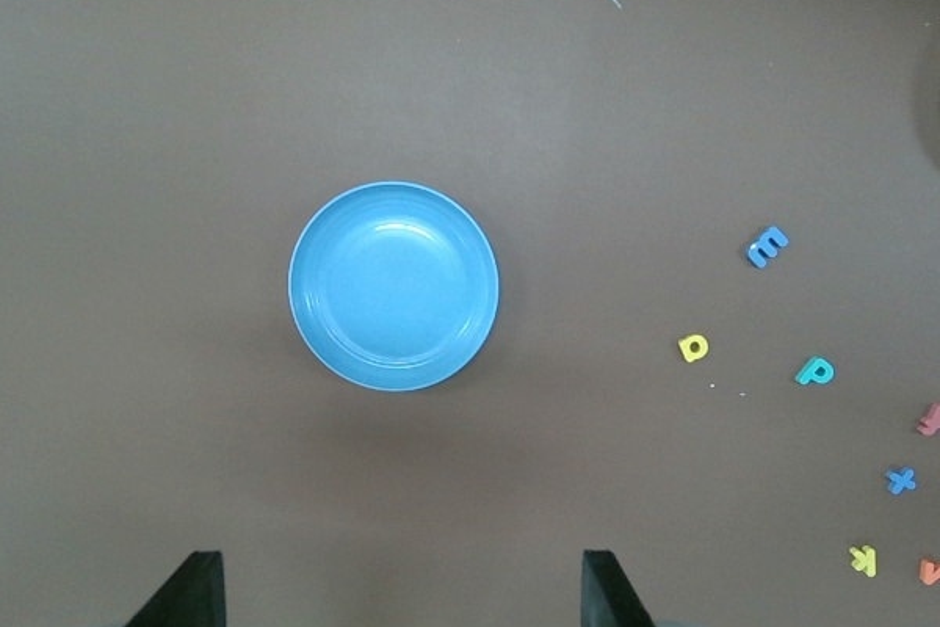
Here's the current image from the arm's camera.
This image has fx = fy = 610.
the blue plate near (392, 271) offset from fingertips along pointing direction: 42.7 centimeters
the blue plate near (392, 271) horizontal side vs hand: left
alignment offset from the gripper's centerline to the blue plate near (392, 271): left 3.9 centimeters; up 8.5 centimeters
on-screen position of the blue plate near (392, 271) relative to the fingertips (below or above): above
